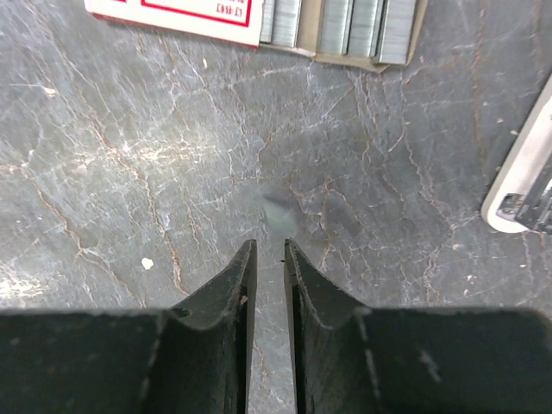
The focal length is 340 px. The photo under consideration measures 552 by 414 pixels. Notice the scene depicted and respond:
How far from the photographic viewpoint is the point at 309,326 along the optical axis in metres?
0.066

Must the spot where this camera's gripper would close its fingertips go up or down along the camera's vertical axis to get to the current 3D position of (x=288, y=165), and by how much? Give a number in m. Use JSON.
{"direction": "up", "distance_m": 0.040}

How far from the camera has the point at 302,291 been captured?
0.297 ft

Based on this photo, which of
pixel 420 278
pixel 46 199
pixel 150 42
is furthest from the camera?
pixel 420 278

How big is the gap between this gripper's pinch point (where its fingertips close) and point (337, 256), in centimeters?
6.2

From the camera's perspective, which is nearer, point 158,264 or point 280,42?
point 280,42

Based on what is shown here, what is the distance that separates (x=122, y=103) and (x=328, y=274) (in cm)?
14.3

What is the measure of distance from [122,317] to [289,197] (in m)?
0.150

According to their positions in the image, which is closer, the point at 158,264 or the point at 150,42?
the point at 150,42

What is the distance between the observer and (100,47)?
0.150 meters

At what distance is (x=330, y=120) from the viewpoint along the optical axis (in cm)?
16.7

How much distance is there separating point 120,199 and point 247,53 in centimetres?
9.9

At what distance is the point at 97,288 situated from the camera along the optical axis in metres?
0.197

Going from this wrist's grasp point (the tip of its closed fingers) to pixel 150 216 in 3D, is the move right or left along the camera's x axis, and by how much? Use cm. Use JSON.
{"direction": "left", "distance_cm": 6.5}

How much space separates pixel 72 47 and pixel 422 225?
197mm

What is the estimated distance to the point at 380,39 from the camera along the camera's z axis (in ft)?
0.472

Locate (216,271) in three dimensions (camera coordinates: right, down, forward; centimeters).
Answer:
(-3.4, 3.7, 19.7)

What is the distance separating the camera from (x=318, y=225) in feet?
0.619

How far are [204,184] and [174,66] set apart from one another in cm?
5.8

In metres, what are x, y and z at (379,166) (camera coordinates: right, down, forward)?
(0.056, -0.021, 0.177)

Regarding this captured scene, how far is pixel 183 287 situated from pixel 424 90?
169 millimetres

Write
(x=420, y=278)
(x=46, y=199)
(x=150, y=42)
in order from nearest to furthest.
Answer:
(x=150, y=42) → (x=46, y=199) → (x=420, y=278)

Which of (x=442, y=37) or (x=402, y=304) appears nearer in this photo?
(x=442, y=37)

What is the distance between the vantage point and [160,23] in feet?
0.442

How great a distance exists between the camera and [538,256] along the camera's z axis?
20.4 centimetres

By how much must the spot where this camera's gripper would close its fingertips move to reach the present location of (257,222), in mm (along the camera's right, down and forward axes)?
(-7, -10, 37)

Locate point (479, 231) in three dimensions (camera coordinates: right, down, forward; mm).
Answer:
(120, 14, 195)
